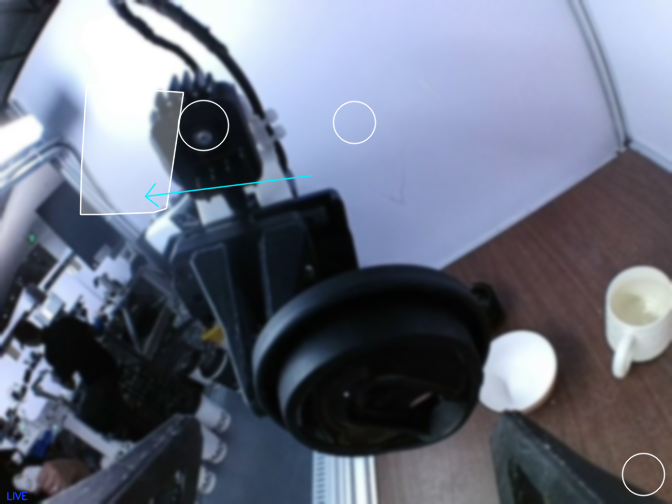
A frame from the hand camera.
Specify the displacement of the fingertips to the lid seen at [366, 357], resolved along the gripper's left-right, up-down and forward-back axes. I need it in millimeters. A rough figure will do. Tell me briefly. About 6 mm right, 18 mm up and 17 mm forward.
